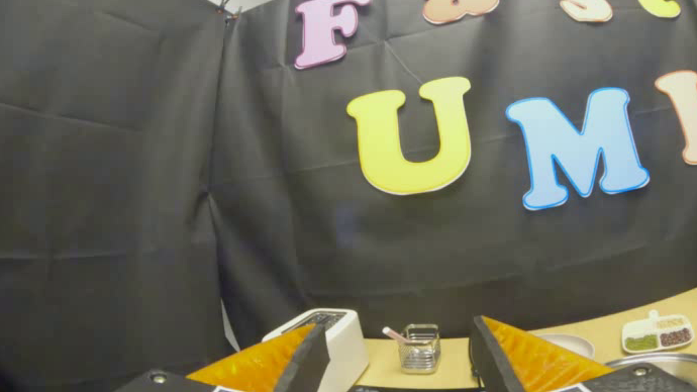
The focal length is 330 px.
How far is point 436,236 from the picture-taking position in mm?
840

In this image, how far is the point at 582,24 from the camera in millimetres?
702

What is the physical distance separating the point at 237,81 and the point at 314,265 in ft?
2.675

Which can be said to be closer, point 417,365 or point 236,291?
point 417,365

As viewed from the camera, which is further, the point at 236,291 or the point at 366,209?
the point at 236,291

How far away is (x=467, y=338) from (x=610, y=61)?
3.416 ft

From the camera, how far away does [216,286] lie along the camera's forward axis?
100.4 cm

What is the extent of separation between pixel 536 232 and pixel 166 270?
3.563 ft

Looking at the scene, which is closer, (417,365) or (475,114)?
(417,365)

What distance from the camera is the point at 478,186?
0.808 m

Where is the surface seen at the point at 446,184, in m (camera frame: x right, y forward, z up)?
(0.260, 0.827, 0.033)

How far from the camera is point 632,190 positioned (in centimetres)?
63.3

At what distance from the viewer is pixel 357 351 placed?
0.653 m

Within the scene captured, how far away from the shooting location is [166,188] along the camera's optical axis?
3.113 feet

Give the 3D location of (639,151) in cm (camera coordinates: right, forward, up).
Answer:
(81.0, 62.5, 12.2)

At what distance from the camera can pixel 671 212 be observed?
56.9cm

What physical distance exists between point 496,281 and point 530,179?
12.89 inches

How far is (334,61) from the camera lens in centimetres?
100.8

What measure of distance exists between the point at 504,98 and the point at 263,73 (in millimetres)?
858

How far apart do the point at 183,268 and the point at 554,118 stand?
122.4 cm

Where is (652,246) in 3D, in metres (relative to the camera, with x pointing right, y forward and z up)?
(0.826, 0.594, -0.193)
